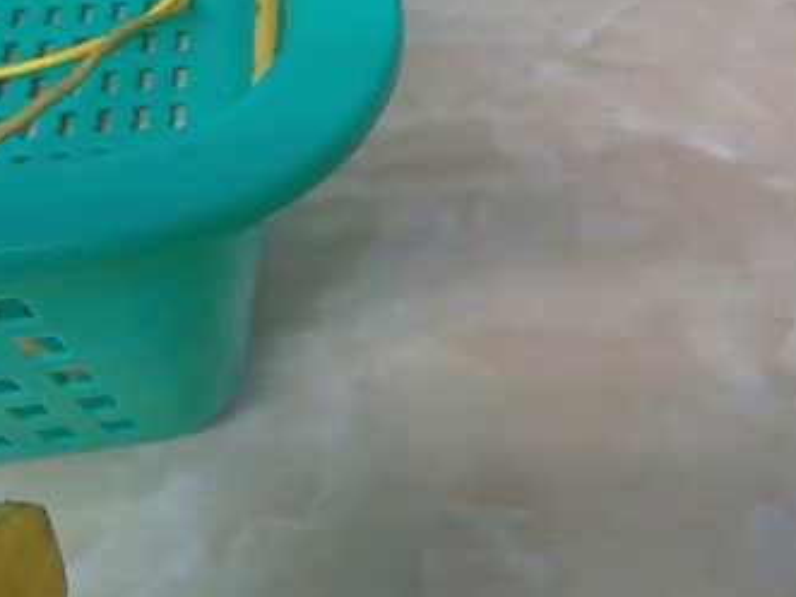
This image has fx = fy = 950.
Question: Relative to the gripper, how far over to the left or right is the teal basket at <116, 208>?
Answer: 41 millimeters to the left or so.

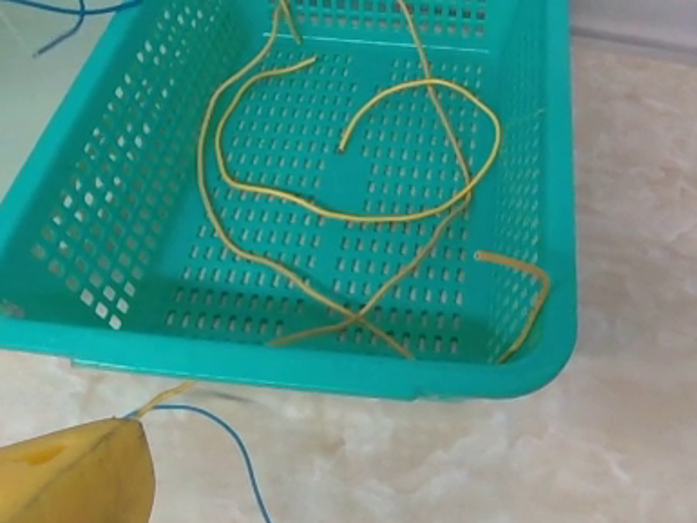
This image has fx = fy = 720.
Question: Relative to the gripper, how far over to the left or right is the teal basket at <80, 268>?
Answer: 183 millimeters to the left or so.

